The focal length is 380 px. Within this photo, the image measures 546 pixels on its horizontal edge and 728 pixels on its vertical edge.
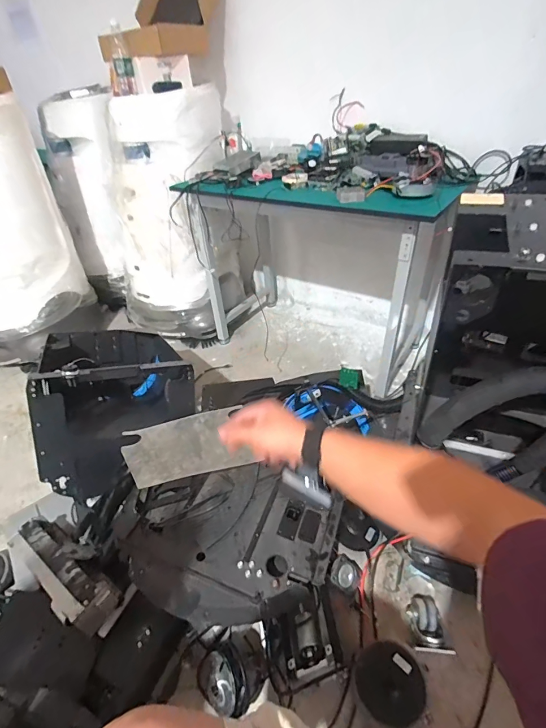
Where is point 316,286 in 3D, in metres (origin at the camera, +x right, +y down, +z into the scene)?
(0.231, -0.414, 2.003)

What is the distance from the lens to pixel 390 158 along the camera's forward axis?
131.1cm

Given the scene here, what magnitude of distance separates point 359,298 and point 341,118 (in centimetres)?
78.5

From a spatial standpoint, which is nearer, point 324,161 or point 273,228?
point 324,161

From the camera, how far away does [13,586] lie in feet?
3.06

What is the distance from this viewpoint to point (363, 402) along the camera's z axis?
1214 mm

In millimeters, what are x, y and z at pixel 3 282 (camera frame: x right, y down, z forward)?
(-1158, -350, 1612)

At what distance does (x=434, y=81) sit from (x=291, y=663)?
239.3cm

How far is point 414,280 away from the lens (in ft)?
5.00

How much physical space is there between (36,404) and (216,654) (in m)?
0.71

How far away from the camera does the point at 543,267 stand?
0.44m

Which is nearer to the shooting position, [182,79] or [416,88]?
[182,79]

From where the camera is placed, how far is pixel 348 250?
1.81m

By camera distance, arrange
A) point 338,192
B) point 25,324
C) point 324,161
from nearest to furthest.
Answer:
1. point 338,192
2. point 324,161
3. point 25,324

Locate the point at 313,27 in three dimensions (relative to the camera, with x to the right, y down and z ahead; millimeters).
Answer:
(202, -1681, 1877)

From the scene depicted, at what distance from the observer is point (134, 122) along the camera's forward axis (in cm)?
148.9

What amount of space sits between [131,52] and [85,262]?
1018 mm

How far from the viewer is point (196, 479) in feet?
3.02

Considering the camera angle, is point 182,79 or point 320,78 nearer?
point 182,79

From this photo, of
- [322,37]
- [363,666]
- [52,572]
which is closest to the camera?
[363,666]

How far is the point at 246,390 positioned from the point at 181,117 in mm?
1071

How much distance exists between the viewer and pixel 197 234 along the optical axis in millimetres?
1538

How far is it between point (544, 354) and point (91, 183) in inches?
82.33
